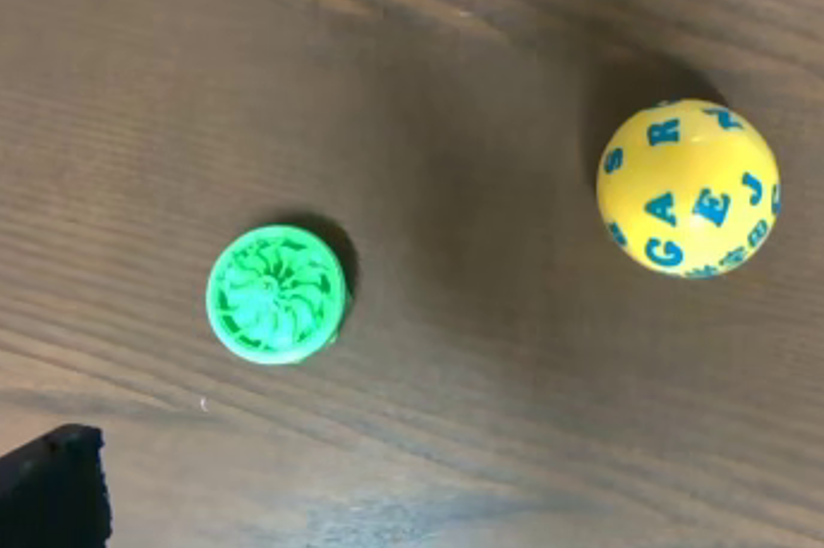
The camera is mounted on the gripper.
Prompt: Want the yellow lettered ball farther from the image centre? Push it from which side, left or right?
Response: left

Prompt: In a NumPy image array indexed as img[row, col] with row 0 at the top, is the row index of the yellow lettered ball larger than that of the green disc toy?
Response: no

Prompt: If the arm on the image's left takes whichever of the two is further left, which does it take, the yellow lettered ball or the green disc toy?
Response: the green disc toy

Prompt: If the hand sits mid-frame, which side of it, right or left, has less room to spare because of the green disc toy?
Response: left

